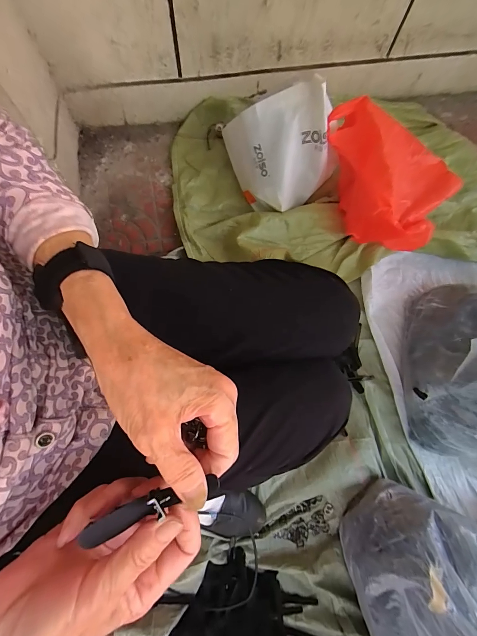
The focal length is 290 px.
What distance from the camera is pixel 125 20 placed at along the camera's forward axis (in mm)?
617

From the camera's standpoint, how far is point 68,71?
2.183 ft

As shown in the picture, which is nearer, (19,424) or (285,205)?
(19,424)

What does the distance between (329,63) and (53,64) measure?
0.691 m

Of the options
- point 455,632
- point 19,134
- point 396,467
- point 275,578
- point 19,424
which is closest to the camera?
point 19,424

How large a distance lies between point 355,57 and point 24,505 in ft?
3.860

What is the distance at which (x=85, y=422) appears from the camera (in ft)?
0.845

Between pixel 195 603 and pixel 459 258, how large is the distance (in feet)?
3.277

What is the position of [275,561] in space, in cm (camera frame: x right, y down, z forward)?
(7.3, 48.7, 57.9)

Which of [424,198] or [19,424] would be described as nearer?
[19,424]

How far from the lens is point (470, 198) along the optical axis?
84.7 centimetres

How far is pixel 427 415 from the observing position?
23.95 inches

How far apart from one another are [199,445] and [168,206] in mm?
719

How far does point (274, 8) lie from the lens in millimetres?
662

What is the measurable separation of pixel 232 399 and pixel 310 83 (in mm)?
695

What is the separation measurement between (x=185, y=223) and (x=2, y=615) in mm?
717

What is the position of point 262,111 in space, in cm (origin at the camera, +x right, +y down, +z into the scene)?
(5.5, -46.5, 65.0)

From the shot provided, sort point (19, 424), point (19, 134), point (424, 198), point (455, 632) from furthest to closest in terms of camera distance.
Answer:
point (424, 198) → point (455, 632) → point (19, 134) → point (19, 424)

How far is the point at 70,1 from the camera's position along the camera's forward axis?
57.6 centimetres

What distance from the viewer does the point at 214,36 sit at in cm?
67.4

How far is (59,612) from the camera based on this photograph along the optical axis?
0.534 feet

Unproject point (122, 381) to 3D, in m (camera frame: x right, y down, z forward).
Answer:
(-0.068, 0.037, 0.168)

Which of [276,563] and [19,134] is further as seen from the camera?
[276,563]
